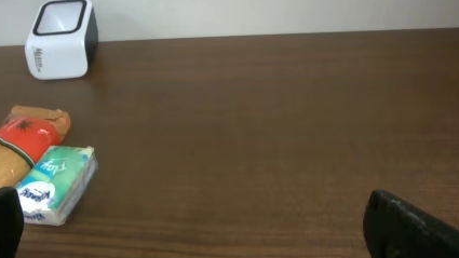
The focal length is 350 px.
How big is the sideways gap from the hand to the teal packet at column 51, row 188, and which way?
Left 12.1 cm
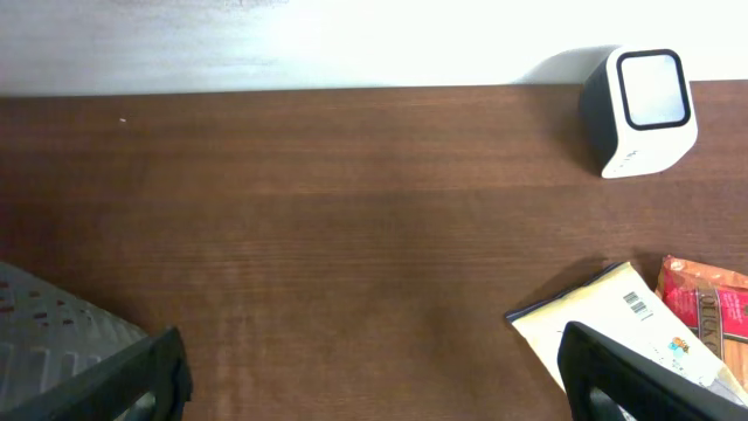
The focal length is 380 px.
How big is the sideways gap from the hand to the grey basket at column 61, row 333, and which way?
Left 18.2 cm
